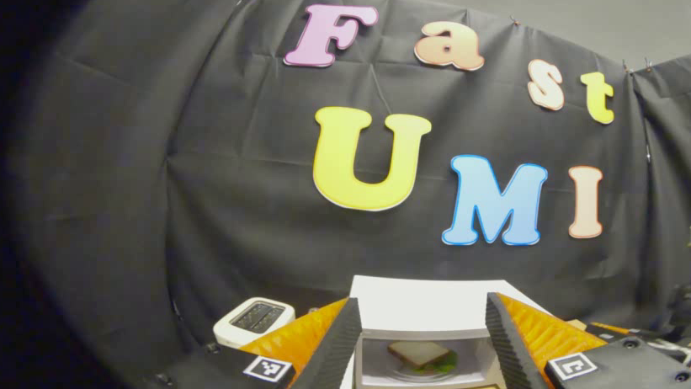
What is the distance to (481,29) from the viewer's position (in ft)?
2.52

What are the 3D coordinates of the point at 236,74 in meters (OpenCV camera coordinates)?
(-0.420, -0.459, 0.823)

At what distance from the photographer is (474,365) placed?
50.1 cm

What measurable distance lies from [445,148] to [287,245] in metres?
0.59

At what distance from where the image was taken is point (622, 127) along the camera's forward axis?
0.67 metres

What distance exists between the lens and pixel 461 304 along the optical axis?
502 mm

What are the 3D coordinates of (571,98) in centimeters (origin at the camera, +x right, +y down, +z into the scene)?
(86.9, -44.4, 72.4)

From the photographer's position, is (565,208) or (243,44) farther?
(243,44)

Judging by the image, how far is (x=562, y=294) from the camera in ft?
2.25

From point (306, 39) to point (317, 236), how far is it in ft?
2.54

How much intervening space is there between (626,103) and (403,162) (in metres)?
1.17

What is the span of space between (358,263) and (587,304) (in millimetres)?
910

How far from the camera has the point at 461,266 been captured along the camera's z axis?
2.520 feet

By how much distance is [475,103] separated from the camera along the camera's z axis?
0.77 metres

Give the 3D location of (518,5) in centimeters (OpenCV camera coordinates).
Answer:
(115.2, -162.7, 120.8)

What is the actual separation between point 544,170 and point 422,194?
0.45 meters

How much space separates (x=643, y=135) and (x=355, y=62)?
133.5cm

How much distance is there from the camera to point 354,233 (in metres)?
0.78

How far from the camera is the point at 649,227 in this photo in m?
0.56
